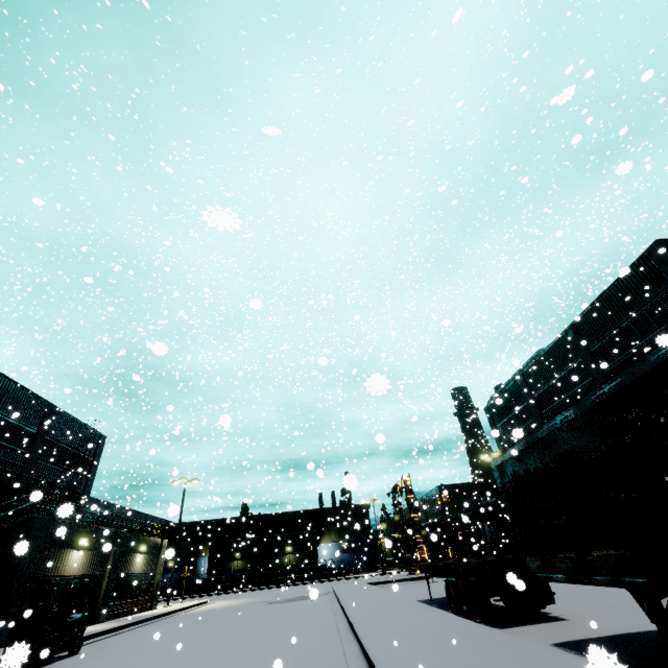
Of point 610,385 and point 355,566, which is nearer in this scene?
point 610,385

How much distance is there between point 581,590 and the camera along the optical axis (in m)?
12.6

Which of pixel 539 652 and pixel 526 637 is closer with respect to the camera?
pixel 539 652

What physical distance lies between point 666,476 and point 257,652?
10482 mm

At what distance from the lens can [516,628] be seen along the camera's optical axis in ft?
30.8

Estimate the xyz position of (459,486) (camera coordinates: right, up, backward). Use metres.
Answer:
(21.19, -25.77, -56.28)

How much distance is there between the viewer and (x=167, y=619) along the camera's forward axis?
20875 millimetres

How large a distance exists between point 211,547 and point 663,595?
200 feet

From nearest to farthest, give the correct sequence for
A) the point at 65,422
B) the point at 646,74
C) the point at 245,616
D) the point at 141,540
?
the point at 646,74 < the point at 245,616 < the point at 141,540 < the point at 65,422

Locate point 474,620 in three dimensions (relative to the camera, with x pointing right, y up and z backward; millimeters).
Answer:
(4696, -9583, -11172)

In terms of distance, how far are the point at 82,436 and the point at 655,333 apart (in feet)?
150

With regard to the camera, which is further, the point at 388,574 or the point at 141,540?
the point at 388,574

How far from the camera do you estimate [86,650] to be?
41.8ft

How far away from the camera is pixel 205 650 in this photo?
10172 millimetres

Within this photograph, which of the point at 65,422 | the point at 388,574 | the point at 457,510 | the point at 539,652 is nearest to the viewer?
the point at 539,652

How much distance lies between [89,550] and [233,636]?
1398 cm

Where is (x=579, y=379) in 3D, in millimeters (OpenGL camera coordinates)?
(18824, -3477, -25578)

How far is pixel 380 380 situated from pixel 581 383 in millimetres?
29651

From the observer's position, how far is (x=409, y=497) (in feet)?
120

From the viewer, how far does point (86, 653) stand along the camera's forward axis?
12.1m

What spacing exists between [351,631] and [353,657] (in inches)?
133

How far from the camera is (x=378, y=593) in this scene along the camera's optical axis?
18406mm

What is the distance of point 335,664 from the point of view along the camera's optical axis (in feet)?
23.6
